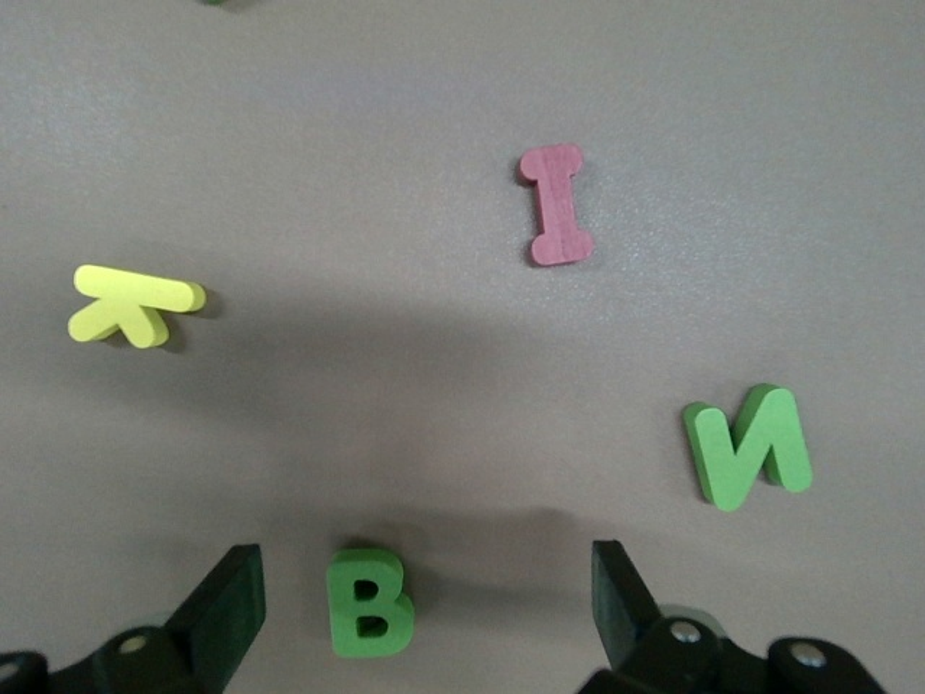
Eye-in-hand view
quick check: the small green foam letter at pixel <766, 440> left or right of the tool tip right
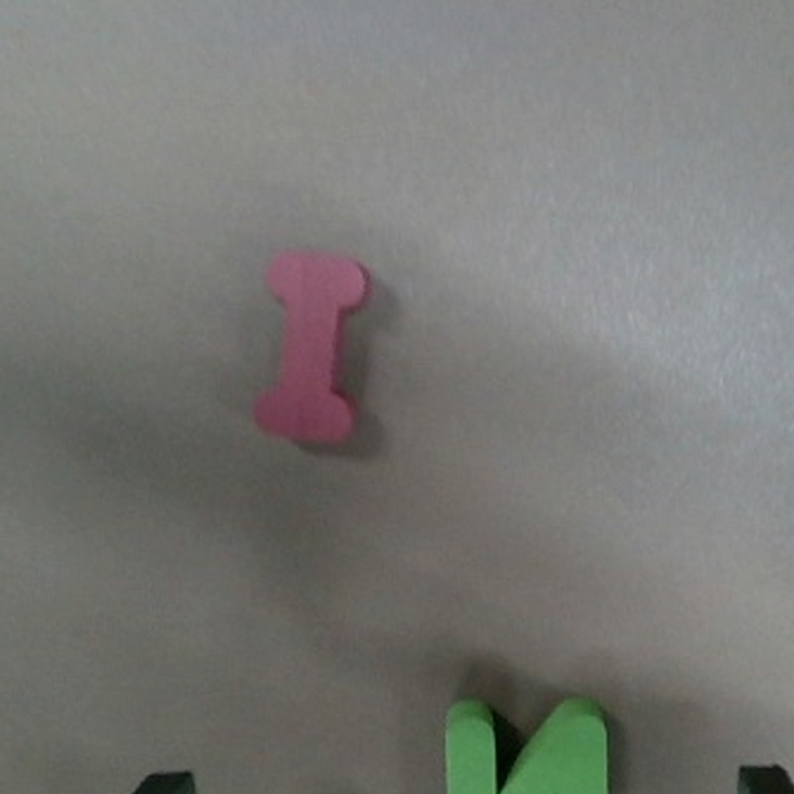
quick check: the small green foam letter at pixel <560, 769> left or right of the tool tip right
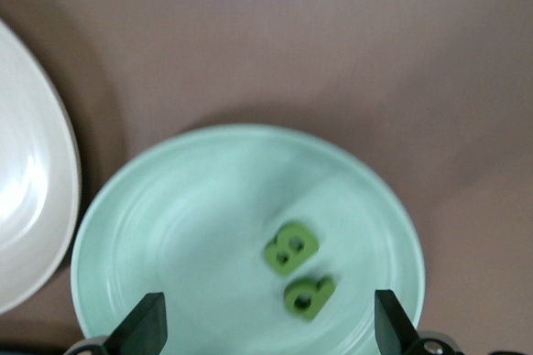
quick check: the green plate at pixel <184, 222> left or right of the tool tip left
